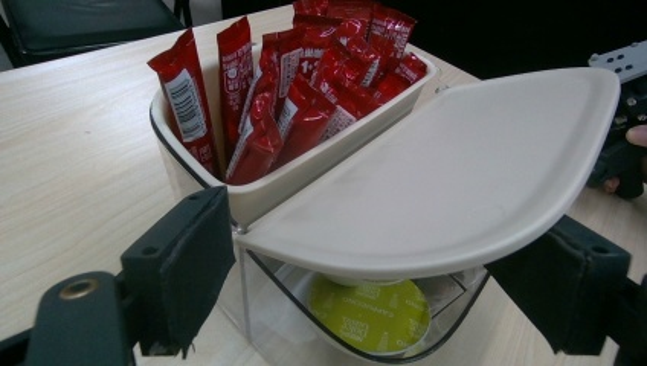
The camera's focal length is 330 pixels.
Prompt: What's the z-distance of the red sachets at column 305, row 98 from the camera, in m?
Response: 0.137m.

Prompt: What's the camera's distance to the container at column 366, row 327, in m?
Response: 0.133m.

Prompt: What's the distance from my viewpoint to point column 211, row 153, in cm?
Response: 16.6cm.

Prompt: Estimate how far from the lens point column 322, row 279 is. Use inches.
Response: 6.0in.

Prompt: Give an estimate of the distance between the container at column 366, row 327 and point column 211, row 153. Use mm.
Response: 109mm.

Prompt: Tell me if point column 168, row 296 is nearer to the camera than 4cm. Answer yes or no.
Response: No.

